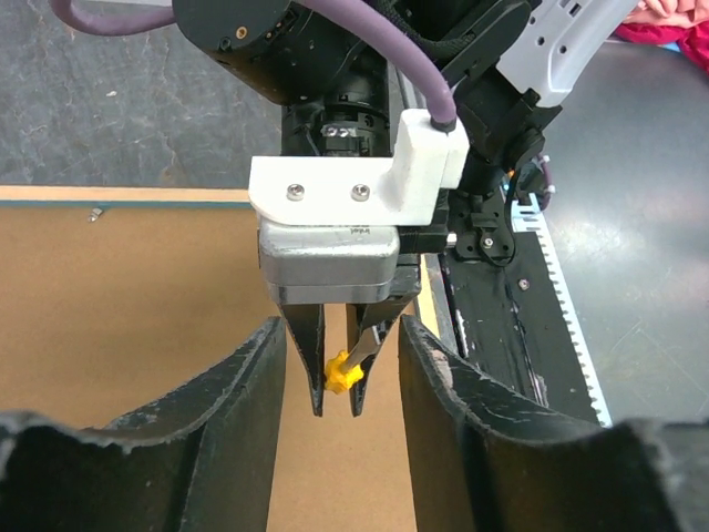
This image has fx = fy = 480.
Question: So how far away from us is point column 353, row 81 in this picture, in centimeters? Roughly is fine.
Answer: ~22 cm.

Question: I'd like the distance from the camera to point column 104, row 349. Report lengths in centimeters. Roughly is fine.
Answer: ~38 cm.

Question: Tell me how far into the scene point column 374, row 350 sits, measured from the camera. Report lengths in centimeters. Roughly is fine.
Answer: ~24 cm.

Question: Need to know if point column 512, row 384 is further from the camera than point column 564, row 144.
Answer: No.

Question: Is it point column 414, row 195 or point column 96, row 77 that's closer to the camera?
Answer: Point column 414, row 195.

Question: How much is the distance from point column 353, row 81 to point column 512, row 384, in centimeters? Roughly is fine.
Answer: ~33 cm.

